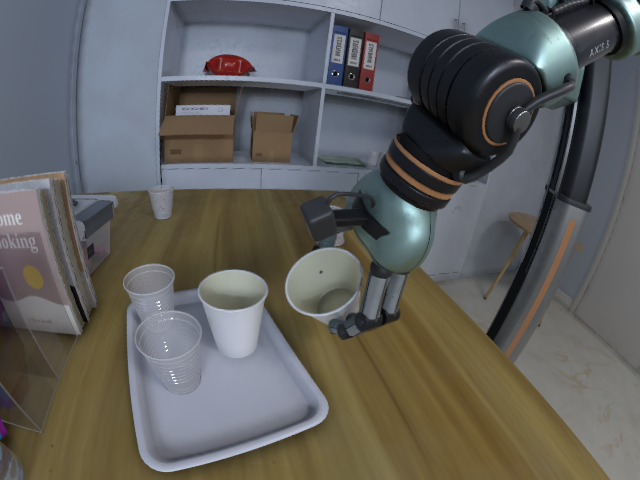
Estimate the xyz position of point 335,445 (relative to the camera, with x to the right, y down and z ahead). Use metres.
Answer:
(0.015, 0.203, 0.236)

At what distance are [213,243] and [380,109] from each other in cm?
156.1

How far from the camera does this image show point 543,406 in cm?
26.4

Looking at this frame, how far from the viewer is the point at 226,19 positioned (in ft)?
3.921

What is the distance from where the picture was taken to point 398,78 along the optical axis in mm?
1659

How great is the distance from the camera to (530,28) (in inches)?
4.31

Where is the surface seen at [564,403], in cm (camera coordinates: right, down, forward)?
(128.3, 85.8, 95.6)

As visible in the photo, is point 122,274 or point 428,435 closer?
point 428,435

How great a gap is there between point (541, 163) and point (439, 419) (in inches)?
96.52

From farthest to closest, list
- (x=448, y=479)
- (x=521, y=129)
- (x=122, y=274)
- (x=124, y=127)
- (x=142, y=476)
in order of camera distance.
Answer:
1. (x=124, y=127)
2. (x=122, y=274)
3. (x=448, y=479)
4. (x=142, y=476)
5. (x=521, y=129)

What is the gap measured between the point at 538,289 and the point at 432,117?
2.496 ft

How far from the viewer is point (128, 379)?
0.258 metres

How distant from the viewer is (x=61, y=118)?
81.9 centimetres

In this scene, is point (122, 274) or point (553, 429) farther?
point (122, 274)

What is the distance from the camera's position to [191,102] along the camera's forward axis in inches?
53.82

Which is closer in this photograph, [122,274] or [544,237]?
[122,274]

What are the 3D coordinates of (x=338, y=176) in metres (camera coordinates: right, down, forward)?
(0.094, -0.323, 1.447)

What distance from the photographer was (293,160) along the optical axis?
1478 mm

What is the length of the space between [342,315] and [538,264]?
2.245 ft

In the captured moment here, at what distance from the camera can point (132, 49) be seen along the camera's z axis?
2.933 ft

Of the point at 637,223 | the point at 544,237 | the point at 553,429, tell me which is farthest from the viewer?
the point at 637,223

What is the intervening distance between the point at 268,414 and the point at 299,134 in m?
1.627

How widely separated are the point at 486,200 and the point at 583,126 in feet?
4.725
